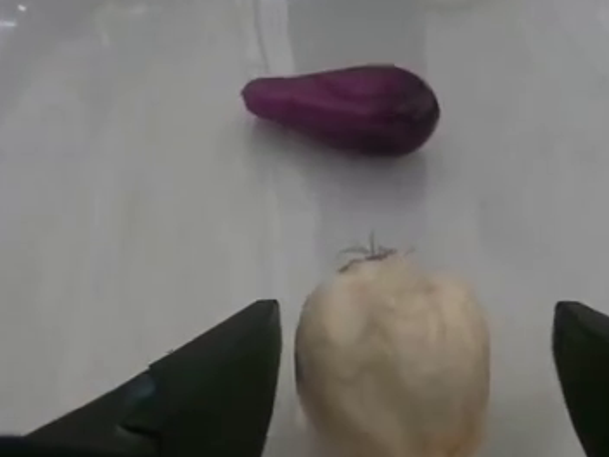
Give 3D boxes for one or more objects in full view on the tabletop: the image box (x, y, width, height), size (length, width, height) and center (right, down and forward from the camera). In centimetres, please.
- purple eggplant: [242, 66, 197, 90]; [5.4, 1.6, 2.0]; [1.0, -3.1, 15.5] cm

